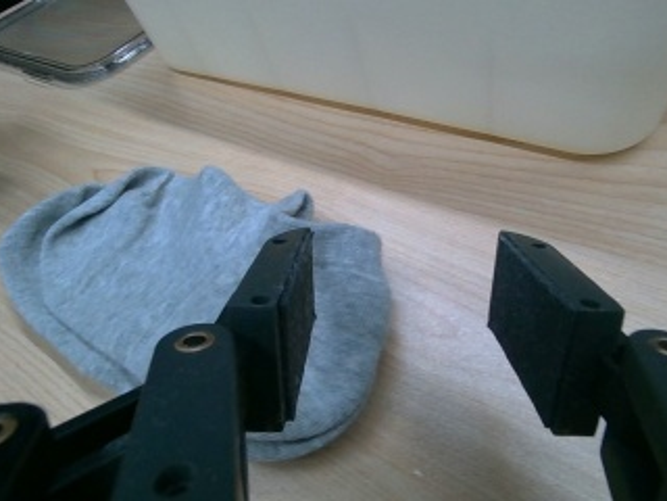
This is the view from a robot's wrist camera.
**Question:** Quick one: depth of point (213, 284)? (in cm) No need to be exact. Digits only.
**Answer:** 16

**Question:** Say which is nearer to the lens: point (142, 322) or point (78, 479).
**Answer:** point (78, 479)

**Question:** depth from camera for point (572, 445)
(in cm) No need to be exact. Digits only.
**Answer:** 11

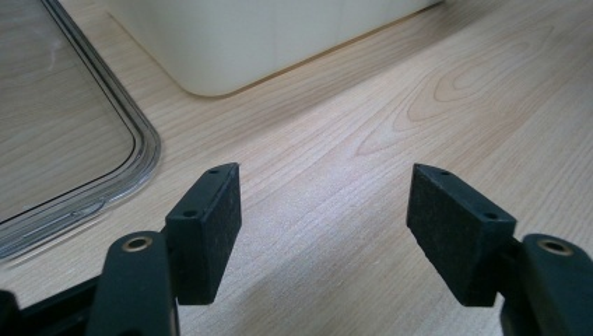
**Question:** Quick one: depth of point (320, 30)? (in cm) No need to be exact. Digits only.
**Answer:** 20

**Question:** Say which is nearer to the lens: point (210, 301) or point (327, 184).
**Answer:** point (210, 301)

**Question:** depth from camera for point (469, 90)
(in cm) No need to be exact. Digits only.
**Answer:** 20

